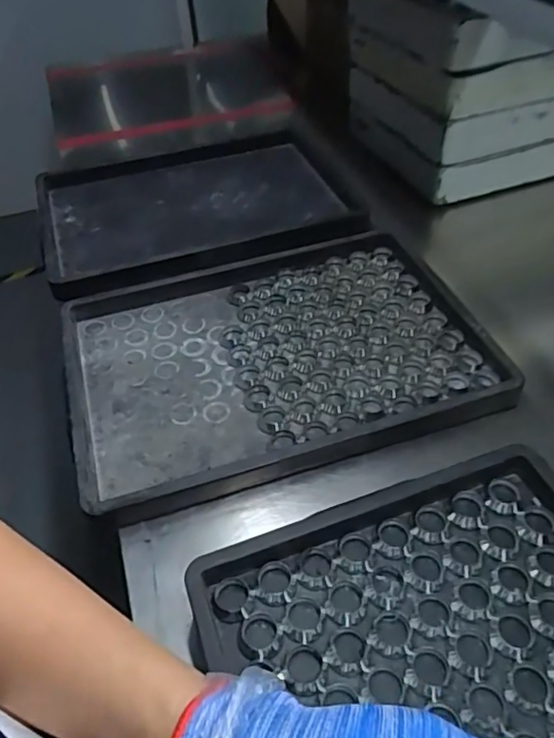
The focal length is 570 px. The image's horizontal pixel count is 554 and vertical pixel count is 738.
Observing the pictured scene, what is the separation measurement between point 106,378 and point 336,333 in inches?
13.11

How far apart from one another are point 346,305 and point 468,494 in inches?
14.76

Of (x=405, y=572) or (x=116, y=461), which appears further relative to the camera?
(x=116, y=461)

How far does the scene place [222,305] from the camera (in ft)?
2.909

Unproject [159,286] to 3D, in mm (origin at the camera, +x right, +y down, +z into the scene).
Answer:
(-184, -129, 891)

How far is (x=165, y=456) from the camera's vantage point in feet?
2.257

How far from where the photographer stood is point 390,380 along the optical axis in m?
0.762

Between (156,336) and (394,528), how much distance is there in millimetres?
454

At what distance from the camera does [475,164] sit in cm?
107.6

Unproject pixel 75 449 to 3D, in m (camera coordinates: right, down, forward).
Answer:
(-0.233, 0.093, 0.659)

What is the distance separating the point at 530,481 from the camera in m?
0.602

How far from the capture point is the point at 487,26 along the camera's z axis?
865mm

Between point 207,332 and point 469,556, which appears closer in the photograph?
point 469,556

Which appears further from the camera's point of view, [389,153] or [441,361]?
[389,153]

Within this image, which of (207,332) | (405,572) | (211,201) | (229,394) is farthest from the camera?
(211,201)

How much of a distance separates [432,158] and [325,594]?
825mm

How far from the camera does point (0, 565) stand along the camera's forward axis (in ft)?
0.906

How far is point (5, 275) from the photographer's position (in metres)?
2.371

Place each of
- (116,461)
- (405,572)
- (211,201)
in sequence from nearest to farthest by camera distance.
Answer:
(405,572) < (116,461) < (211,201)

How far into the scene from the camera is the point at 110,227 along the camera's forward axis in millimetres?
1117

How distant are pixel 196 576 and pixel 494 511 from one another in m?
0.307

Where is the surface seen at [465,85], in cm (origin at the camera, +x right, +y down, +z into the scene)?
(31.7, -47.7, 95.5)

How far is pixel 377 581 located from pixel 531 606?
0.139 m
